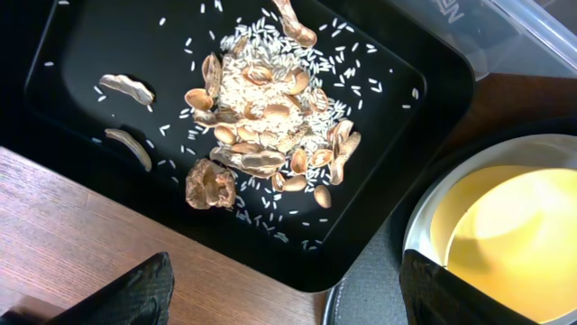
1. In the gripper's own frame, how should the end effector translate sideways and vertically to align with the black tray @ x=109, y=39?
You'd move 12.1 cm left and 6.1 cm up.
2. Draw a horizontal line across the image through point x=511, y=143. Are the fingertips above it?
No.
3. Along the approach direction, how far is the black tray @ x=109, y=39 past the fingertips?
About 14.1 cm, forward only.
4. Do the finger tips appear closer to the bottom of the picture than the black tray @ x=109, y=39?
Yes.
